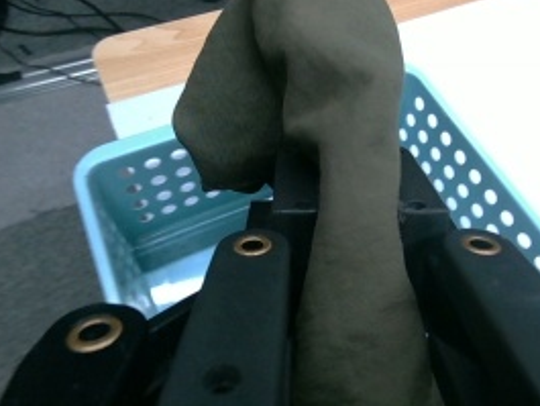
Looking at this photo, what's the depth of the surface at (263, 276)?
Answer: roughly 6.9 cm
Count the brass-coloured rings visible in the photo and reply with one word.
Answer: Three
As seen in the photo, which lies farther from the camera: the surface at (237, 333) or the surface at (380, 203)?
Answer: the surface at (380, 203)
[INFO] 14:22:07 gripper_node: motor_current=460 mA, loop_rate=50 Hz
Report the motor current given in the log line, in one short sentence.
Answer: The motor current is 460 mA.
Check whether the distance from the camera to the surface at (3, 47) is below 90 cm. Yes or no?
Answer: no
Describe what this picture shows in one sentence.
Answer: A black gripper holds a dark olive-green cloth above a light blue plastic basket with round holes in its sides.
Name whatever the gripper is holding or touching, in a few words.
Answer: A dark olive-green cloth
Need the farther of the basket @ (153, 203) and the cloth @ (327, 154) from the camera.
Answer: the basket
